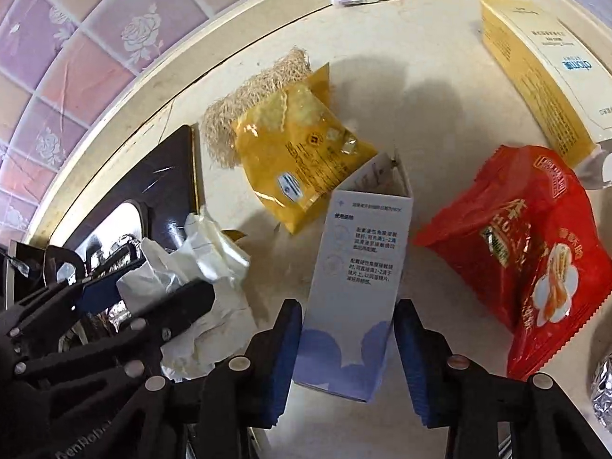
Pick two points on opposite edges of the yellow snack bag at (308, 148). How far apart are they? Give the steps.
True size: about 7.6 cm
Opposite edges: (249, 182), (345, 128)
Apparent size = sqrt((345 - 249)^2 + (182 - 128)^2) = 110 px
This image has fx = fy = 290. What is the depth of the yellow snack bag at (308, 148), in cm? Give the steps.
Distance = focal length * true size / apparent size = 290 * 7.6 / 110 = 20.0 cm
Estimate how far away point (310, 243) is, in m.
0.200
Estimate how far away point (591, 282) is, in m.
0.104
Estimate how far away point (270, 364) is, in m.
0.081
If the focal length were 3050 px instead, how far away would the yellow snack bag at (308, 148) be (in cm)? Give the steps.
Distance = focal length * true size / apparent size = 3050 * 7.6 / 110 = 210.7 cm
